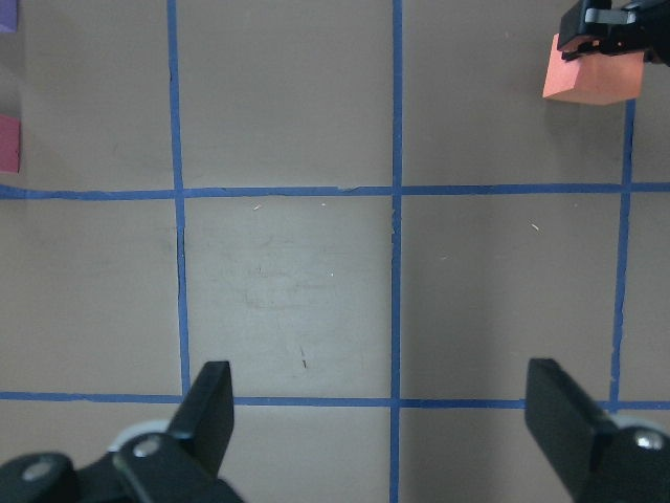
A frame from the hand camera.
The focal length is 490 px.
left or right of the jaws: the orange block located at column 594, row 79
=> Should be right.
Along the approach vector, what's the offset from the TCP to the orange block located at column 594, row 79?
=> 12 in along the approach axis.
